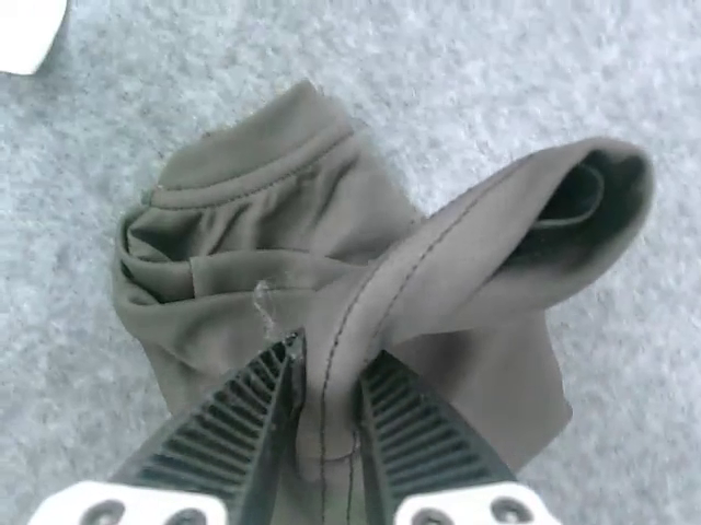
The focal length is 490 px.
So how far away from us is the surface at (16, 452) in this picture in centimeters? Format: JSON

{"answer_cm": 18.8}

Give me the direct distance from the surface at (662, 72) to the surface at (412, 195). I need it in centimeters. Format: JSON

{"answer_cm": 12.8}

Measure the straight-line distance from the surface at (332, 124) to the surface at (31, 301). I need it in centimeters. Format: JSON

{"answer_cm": 13.2}

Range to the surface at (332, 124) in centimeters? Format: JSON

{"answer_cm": 18.4}

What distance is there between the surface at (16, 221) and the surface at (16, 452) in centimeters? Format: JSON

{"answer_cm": 8.8}

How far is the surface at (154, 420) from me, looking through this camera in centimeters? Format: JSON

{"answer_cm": 19.5}

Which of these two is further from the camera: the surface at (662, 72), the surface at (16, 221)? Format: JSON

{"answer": "surface at (662, 72)"}

